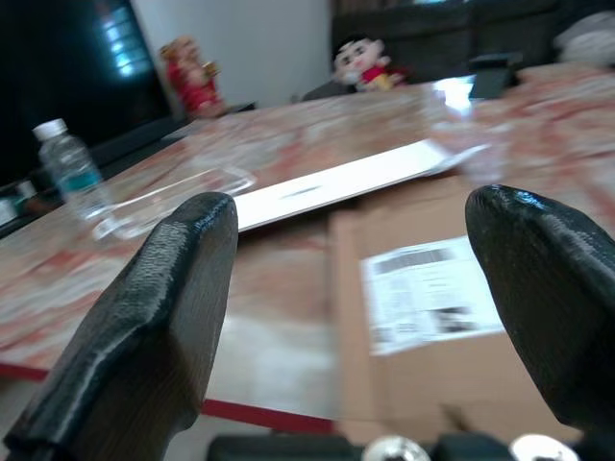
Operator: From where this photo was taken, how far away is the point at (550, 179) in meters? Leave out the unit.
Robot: 0.361
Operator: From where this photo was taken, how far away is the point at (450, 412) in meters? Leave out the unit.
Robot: 0.172
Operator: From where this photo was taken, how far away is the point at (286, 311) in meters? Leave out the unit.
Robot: 0.274
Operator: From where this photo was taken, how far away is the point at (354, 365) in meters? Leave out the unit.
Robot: 0.211
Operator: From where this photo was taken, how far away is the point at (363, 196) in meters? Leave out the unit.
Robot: 0.392
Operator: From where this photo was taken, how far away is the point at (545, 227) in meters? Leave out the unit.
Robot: 0.070
